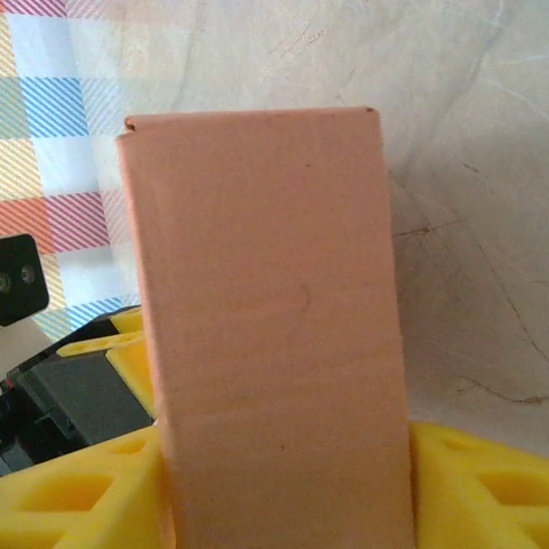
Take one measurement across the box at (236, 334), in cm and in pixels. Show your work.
Physical span: about 4.3 cm
Edges: (147, 343), (398, 320)
Apparent span = sqrt((398 - 147)^2 + (343 - 320)^2) = 252 px
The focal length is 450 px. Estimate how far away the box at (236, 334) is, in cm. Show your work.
Distance = focal length * physical span / apparent span = 450 * 4.3 / 252 = 7.7 cm
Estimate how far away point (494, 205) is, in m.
0.112
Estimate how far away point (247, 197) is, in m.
0.073
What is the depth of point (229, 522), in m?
0.078
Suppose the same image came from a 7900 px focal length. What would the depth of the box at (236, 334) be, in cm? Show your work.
Distance = focal length * physical span / apparent span = 7900 * 4.3 / 252 = 134.8 cm
